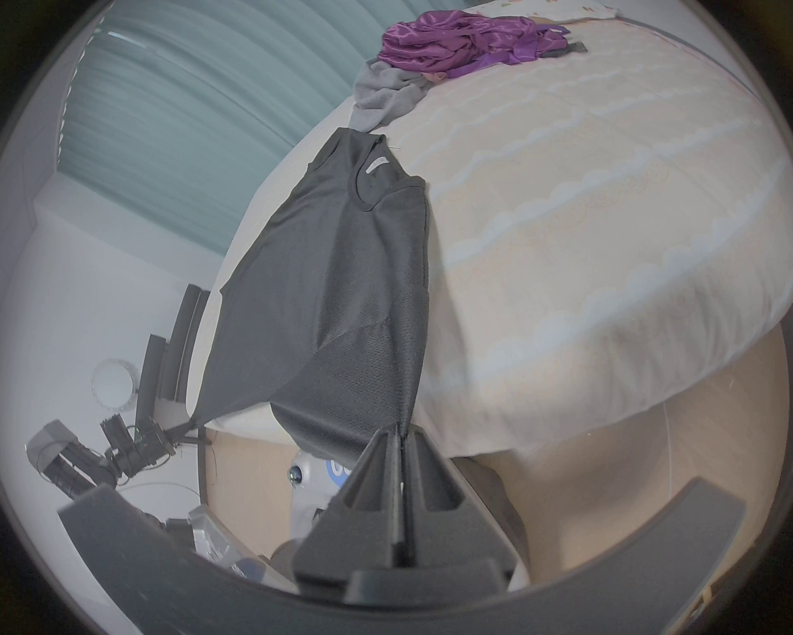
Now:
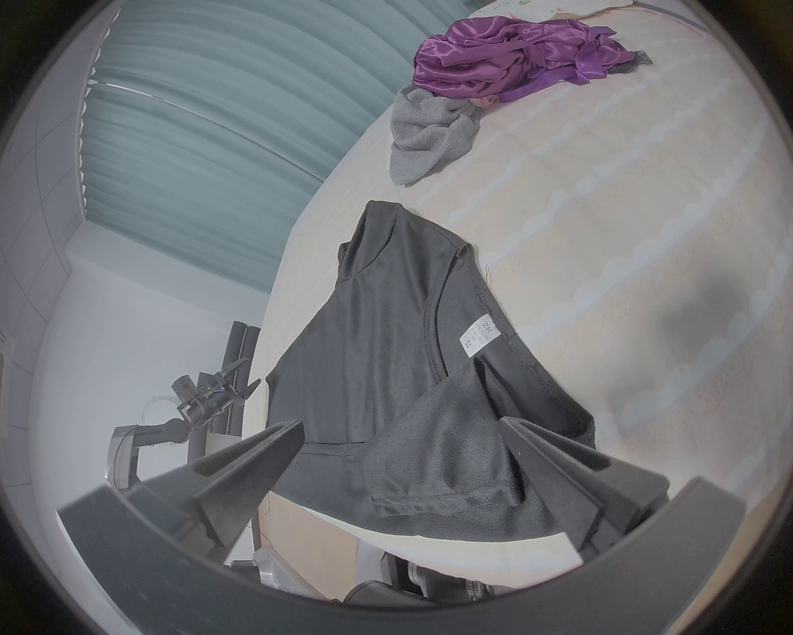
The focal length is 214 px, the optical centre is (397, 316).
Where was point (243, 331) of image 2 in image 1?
[197, 296]
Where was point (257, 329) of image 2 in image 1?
[209, 292]
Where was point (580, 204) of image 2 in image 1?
[470, 129]
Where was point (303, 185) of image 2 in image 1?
[276, 149]
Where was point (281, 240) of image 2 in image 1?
[246, 203]
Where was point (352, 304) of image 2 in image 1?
[297, 223]
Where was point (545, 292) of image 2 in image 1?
[430, 179]
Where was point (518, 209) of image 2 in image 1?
[428, 139]
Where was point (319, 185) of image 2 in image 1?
[290, 151]
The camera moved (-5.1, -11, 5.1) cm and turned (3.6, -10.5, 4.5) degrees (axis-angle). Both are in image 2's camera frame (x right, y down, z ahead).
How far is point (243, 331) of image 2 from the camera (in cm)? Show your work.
Match in image 1: (197, 296)
Lens distortion: too large to triangulate
Depth ≈ 203.0 cm
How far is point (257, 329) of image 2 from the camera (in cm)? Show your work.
Match in image 1: (209, 292)
Lens distortion: too large to triangulate
Depth ≈ 217.1 cm
